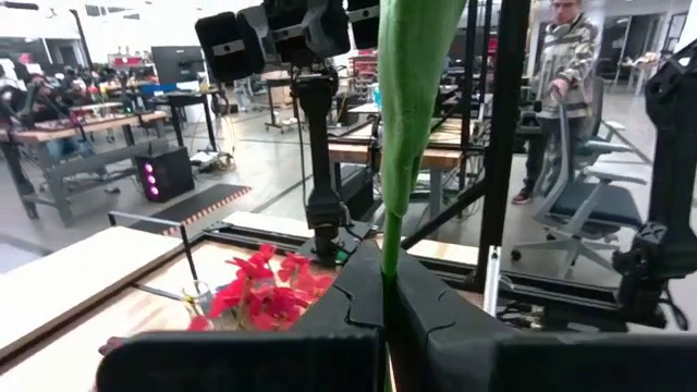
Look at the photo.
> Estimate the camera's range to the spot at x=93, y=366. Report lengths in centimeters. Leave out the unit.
57.6
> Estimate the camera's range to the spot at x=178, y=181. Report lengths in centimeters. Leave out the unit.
357.8
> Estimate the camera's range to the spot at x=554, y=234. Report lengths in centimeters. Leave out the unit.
240.8
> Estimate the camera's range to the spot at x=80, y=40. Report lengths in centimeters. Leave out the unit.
422.7
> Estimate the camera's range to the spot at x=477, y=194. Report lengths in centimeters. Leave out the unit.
63.0
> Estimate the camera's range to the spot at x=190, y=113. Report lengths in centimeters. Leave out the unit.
480.6
